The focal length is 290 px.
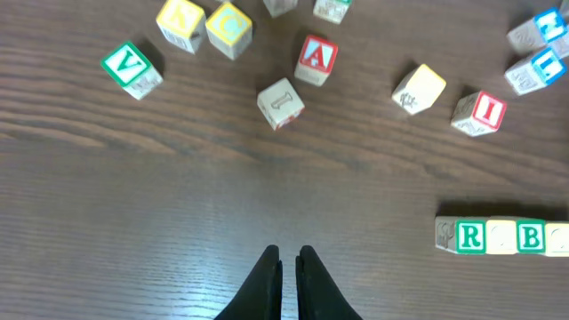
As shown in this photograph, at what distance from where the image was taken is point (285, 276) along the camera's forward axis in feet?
0.857

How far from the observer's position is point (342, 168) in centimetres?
27.7

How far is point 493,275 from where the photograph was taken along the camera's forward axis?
28.7 cm

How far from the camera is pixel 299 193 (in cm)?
27.0

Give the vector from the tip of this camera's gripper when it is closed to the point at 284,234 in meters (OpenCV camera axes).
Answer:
(-0.001, 0.034, 0.170)

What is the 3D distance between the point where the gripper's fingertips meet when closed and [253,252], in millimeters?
175

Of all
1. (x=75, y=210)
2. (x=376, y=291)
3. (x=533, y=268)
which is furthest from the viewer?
(x=533, y=268)

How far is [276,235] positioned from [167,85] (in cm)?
16.9

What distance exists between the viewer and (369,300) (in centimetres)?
26.9

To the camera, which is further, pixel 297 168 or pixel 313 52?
pixel 297 168

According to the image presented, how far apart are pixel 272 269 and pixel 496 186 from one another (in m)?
0.312

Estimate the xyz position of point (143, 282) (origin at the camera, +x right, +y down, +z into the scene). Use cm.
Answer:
(-12.4, 10.5, 24.7)

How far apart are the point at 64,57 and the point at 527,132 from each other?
464mm

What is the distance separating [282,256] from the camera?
0.263m

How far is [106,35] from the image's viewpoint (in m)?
0.261

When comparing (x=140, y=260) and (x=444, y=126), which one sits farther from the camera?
(x=444, y=126)

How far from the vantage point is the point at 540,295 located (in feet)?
0.954

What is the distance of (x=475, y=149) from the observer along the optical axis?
29.7 centimetres

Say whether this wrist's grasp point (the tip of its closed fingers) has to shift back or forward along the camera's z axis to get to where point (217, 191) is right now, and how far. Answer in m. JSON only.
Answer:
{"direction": "forward", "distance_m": 0.166}

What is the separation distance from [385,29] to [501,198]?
212 mm

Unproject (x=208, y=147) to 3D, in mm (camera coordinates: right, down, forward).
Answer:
(-72, -12, 264)

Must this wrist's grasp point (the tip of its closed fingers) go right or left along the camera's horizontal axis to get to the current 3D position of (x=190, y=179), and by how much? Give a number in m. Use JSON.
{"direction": "left", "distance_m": 0.086}

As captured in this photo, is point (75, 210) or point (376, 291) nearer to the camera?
point (75, 210)

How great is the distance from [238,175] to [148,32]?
6.19 inches

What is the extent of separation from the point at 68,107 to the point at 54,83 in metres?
0.025

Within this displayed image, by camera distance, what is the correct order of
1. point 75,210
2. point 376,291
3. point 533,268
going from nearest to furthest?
1. point 75,210
2. point 376,291
3. point 533,268

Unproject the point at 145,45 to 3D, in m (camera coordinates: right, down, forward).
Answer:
(-0.131, -0.106, 0.265)
